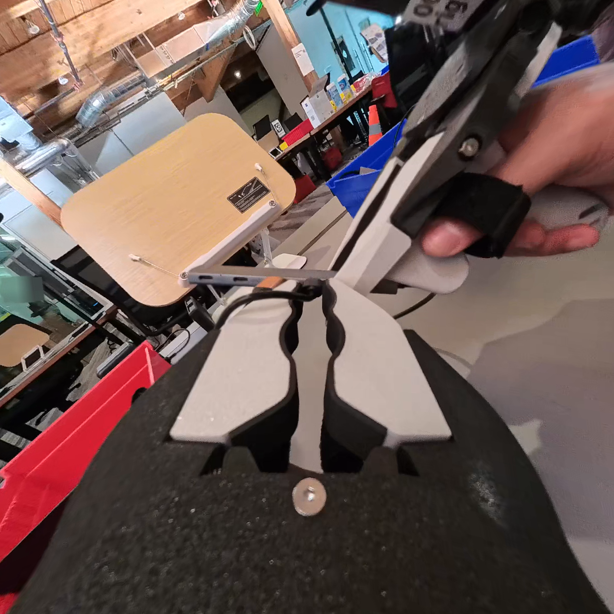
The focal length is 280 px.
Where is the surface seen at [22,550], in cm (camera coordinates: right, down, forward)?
(-24.2, 20.7, 24.5)

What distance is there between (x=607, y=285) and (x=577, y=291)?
0.016 meters

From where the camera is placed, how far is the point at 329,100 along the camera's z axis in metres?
2.528

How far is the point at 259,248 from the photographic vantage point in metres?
2.314

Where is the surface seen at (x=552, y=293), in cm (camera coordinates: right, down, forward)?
(19.4, -1.2, 21.2)

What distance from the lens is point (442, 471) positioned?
0.056 m

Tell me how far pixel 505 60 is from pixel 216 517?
15.4cm

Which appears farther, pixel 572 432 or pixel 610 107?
pixel 572 432

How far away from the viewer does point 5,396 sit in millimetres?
1820

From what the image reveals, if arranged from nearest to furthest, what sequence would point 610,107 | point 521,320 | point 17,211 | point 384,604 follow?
point 384,604
point 610,107
point 521,320
point 17,211

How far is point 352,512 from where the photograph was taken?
4.7cm

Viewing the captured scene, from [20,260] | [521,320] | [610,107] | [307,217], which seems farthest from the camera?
[307,217]

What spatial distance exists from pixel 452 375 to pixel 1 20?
15.668 ft

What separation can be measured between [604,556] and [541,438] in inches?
2.00

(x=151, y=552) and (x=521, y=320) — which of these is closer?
(x=151, y=552)

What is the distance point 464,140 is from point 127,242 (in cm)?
48.6

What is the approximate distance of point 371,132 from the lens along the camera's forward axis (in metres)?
1.905

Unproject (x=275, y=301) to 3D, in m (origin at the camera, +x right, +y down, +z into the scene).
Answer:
(-0.012, -0.003, 0.110)

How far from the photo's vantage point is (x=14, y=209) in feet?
15.072

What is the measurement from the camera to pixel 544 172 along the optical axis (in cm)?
10.8

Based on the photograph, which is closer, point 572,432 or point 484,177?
point 484,177

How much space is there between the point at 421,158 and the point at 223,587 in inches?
5.68

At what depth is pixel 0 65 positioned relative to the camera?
345.3 cm
